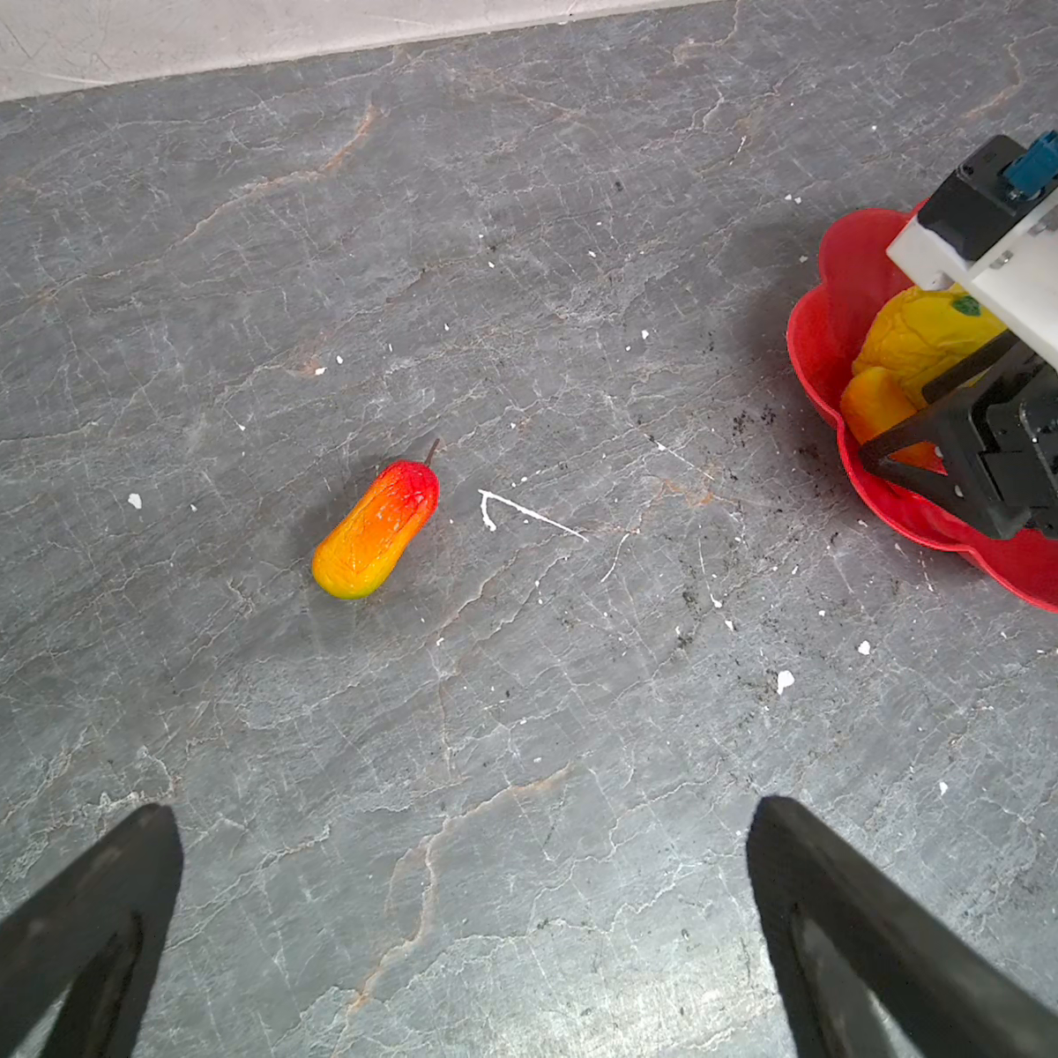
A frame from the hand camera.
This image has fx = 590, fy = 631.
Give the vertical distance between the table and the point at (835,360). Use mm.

about 20 mm

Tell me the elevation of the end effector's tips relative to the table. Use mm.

about 224 mm

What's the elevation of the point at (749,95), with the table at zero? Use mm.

about 0 mm

